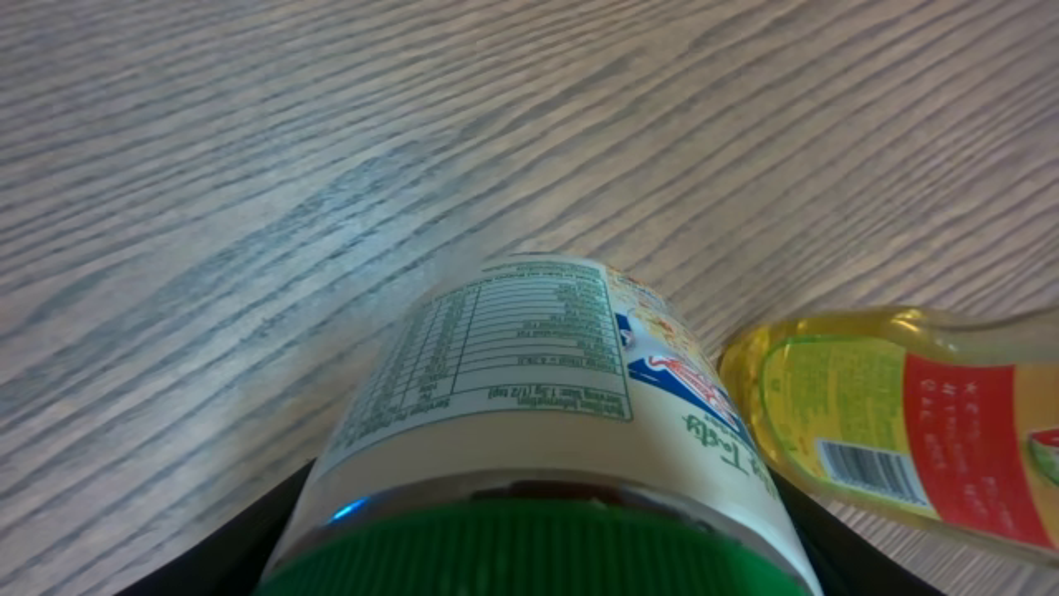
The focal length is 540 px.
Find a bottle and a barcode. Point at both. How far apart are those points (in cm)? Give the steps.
Bottle: pixel (899, 398), depth ≈ 13.6 cm
Barcode: pixel (877, 471), depth ≈ 14.5 cm
Offset across the image ≈ 2.2 cm
Depth offset = 14.5 − 13.6 = 0.9 cm
Total distance = √(offset across the image² + depth offset²) = √(2.2² + 0.9²) = 2.4 cm
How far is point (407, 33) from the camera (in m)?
0.18
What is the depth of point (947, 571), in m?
0.23
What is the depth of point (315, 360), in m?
0.17
